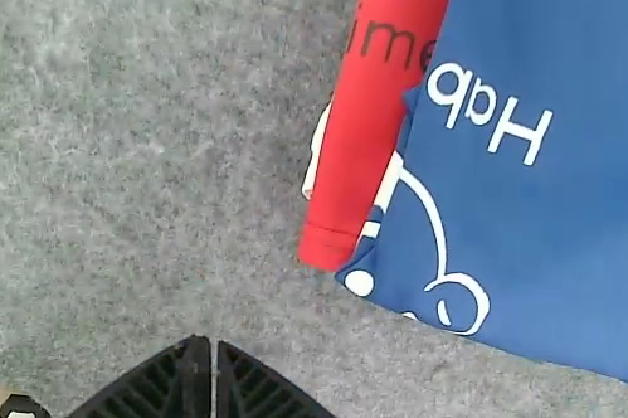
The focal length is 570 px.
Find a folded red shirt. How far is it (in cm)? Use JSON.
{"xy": [373, 112], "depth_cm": 20.2}
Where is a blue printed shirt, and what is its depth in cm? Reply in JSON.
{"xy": [543, 186], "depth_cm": 20.0}
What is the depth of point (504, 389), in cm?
29.1
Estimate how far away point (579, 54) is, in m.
0.19
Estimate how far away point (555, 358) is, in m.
0.21
